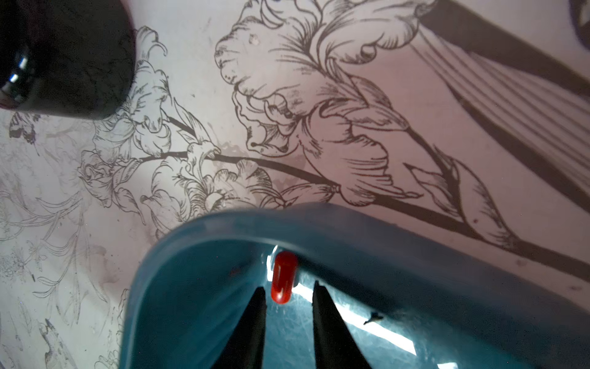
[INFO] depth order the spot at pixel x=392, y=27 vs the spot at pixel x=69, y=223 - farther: The spot at pixel x=69, y=223
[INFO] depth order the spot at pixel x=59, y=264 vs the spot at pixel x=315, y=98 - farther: The spot at pixel x=59, y=264
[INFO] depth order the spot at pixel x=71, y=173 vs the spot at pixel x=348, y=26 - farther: The spot at pixel x=71, y=173
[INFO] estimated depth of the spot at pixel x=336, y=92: 98 mm
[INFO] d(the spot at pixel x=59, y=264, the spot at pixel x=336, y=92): 319 mm
